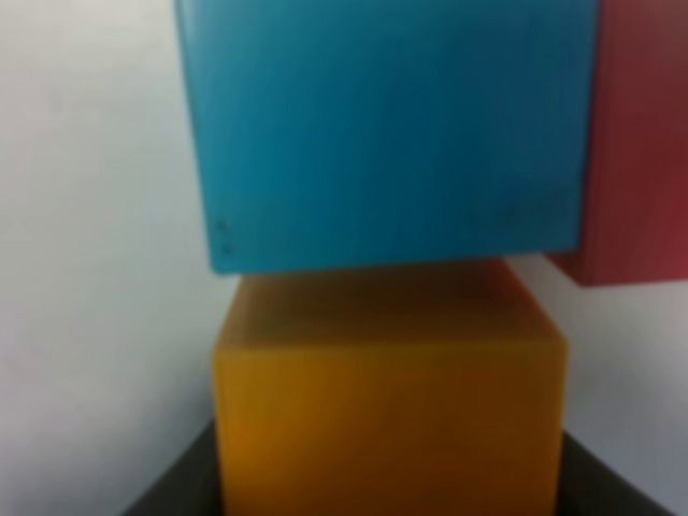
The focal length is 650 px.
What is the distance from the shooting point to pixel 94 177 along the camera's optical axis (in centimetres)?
10.8

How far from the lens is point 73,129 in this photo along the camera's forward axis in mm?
106

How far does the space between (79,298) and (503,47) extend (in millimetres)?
82

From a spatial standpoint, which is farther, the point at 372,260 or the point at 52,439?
the point at 52,439

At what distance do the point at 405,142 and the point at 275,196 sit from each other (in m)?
0.02

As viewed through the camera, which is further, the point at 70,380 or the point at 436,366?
the point at 70,380

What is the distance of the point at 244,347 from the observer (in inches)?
3.35

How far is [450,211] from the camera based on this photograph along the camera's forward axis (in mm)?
76

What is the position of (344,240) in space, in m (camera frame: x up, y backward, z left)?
(0.002, -0.076, 0.000)

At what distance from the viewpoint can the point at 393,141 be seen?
2.86 inches

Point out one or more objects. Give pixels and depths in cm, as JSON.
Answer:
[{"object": "cyan block", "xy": [387, 128], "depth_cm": 7.2}, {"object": "red block", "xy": [634, 140], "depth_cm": 7.3}, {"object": "orange block", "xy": [387, 419], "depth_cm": 8.8}]

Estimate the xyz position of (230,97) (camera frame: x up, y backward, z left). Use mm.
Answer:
(17, -70, 12)

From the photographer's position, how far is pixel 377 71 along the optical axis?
70mm

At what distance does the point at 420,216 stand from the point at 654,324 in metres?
0.07

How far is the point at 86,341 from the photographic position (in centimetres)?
11.5

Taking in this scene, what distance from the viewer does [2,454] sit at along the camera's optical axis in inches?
4.73

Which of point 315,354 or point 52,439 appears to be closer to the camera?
point 315,354
